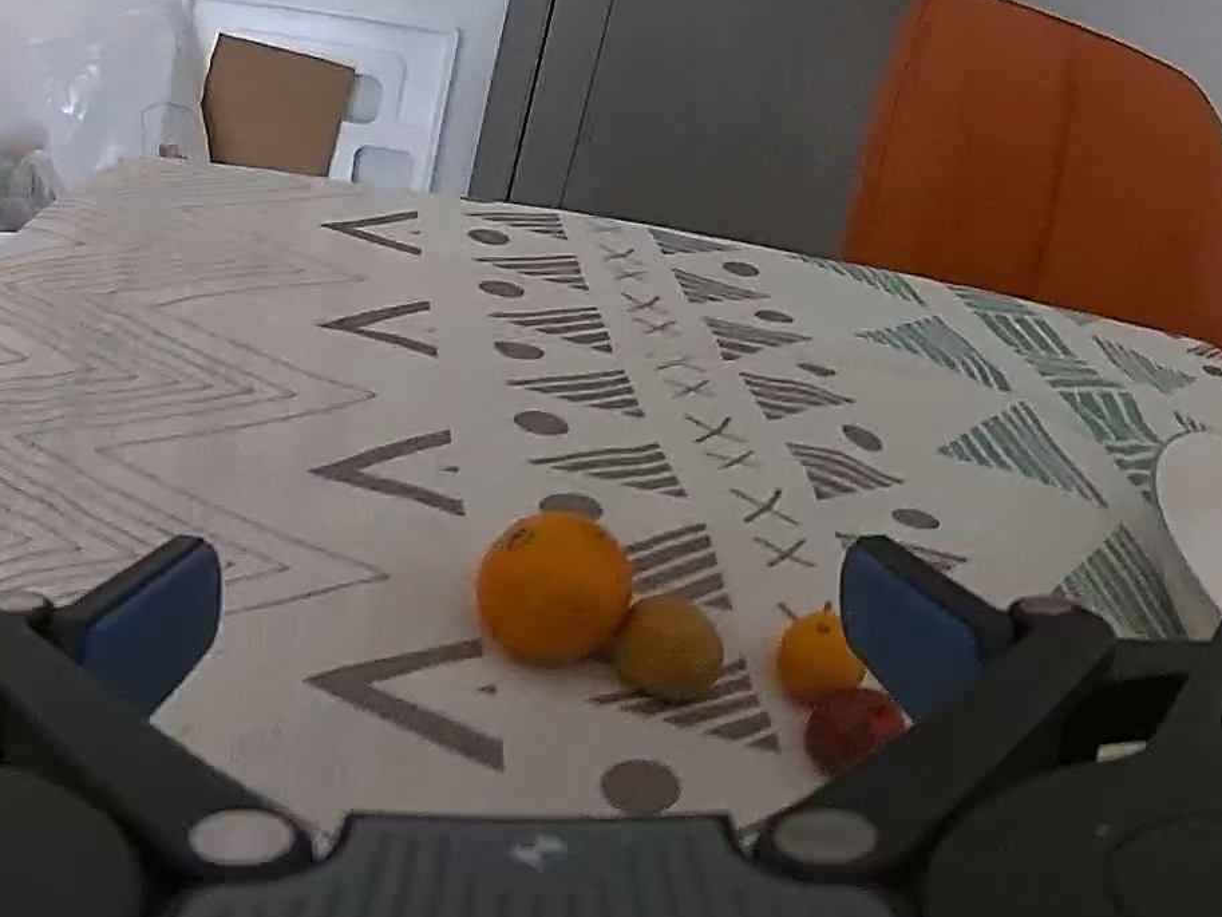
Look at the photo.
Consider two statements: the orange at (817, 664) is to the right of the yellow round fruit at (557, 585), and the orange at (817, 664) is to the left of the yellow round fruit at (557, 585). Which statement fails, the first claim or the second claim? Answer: the second claim
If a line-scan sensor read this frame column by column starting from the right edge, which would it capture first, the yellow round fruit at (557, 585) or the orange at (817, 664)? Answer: the orange
